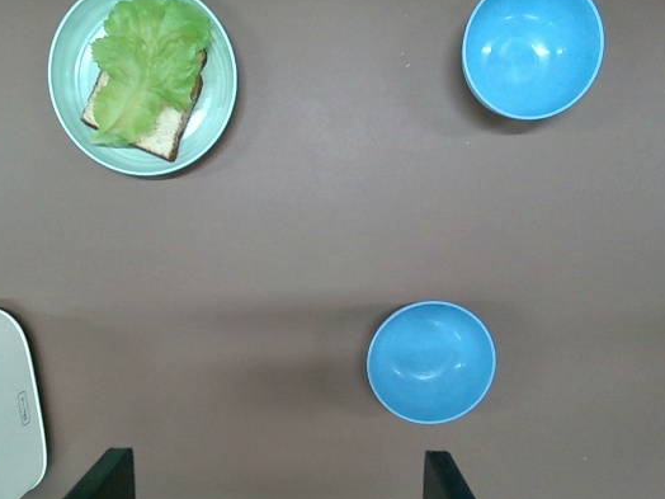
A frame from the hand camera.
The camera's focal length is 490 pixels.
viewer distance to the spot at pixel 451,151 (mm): 544
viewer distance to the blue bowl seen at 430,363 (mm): 557
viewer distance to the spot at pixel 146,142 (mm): 520
